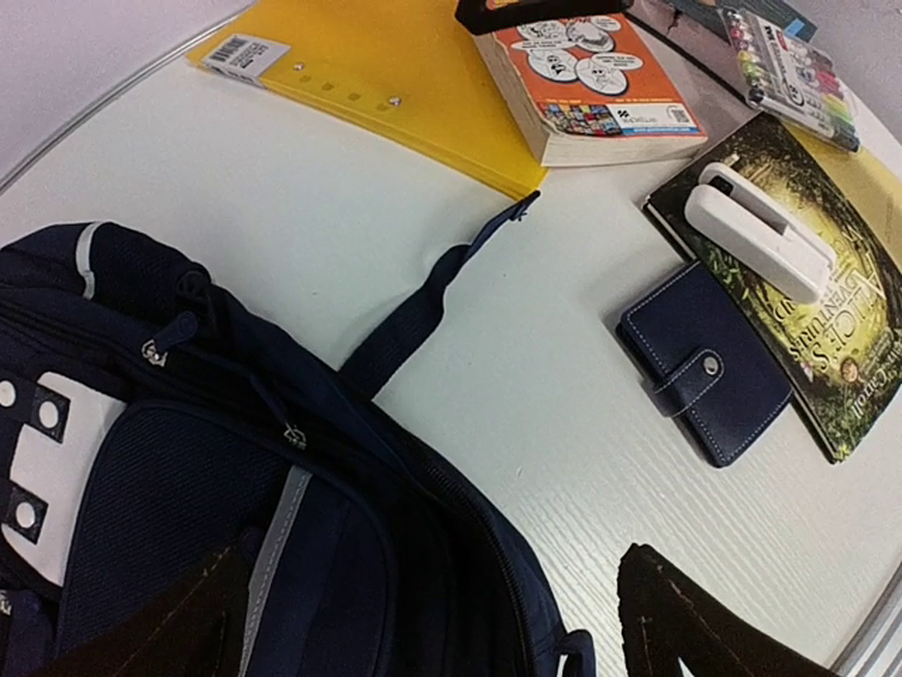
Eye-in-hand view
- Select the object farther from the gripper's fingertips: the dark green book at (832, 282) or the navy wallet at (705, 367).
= dark green book
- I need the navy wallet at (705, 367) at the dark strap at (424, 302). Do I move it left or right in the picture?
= left
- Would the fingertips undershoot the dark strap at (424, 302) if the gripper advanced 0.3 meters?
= no
